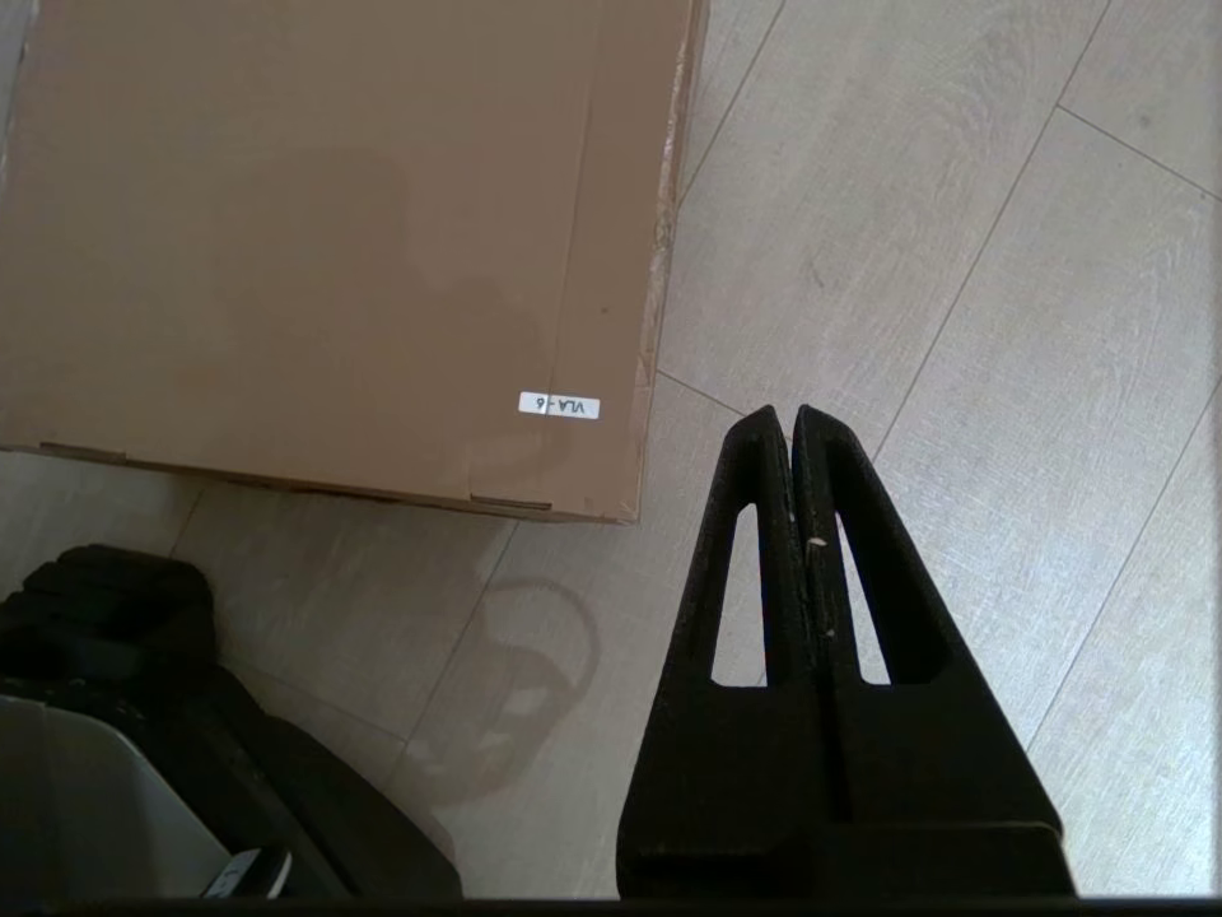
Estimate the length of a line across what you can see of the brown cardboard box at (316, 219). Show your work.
Real size ≈ 35.2 cm
Edges: (4, 178), (666, 266)
Size in pixels = √((666 − 4)² + (266 − 178)²) = 668 px
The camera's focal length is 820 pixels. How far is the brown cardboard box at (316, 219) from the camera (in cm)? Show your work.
Distance = focal length × real size ÷ size in pixels = 820 × 35.2 ÷ 668 = 43.2 cm
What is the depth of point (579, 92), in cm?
43.5
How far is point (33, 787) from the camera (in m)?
0.318
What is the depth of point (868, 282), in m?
0.576
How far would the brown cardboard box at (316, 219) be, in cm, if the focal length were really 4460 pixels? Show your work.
Distance = focal length × real size ÷ size in pixels = 4460 × 35.2 ÷ 668 = 235.0 cm
